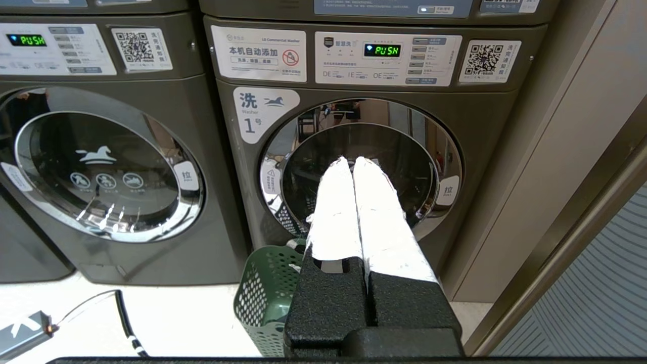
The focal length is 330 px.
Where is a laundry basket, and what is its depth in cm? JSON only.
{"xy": [270, 274], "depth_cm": 113.4}
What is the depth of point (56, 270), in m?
1.256
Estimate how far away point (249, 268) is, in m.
1.023
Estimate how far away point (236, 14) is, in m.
0.605
